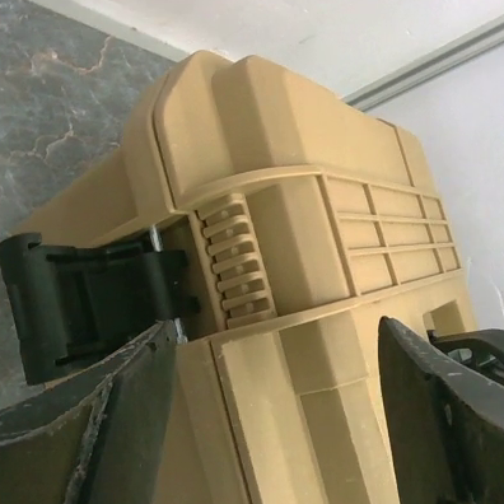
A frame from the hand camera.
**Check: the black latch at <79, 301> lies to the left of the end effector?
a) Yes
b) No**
a

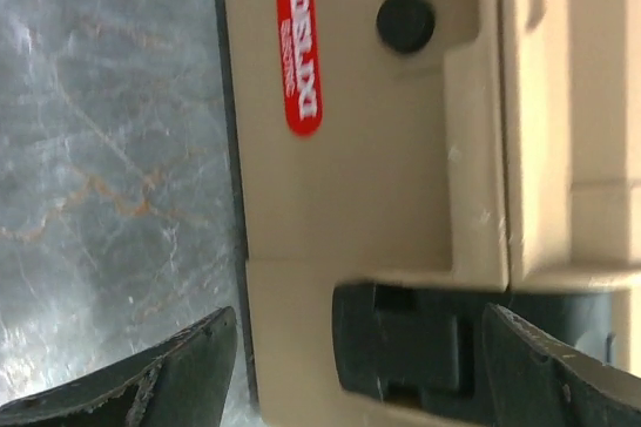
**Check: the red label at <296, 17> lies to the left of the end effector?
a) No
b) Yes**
b

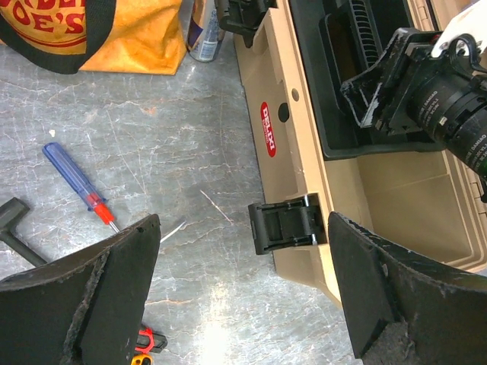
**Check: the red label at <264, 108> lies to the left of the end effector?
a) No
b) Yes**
a

